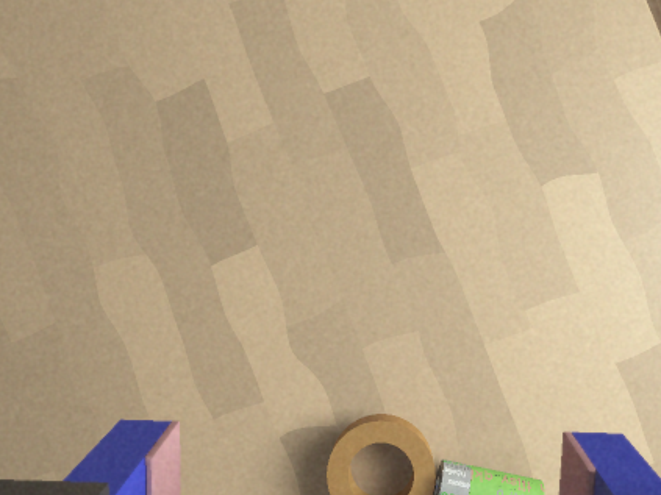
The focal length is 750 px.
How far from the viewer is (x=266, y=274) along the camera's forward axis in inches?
15.35

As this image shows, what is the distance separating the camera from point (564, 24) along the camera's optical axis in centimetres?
38.2

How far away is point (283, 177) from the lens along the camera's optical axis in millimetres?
391

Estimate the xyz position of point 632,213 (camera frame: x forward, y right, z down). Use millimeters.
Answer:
(376, 153, -18)

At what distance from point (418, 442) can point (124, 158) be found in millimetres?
208

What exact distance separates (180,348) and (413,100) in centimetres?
17.5

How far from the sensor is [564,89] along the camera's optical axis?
14.99 inches

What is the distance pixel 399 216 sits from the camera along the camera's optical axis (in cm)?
38.5

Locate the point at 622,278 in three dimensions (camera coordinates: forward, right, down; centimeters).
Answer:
(37.5, 14.8, 1.6)

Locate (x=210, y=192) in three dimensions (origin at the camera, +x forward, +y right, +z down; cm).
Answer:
(39.4, -6.2, -2.8)

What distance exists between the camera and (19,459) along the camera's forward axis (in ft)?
1.302

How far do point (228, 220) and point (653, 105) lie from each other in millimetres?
226

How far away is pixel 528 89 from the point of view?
38.2 cm

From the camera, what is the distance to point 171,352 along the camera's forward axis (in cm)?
39.3

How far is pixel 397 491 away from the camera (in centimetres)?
38.0
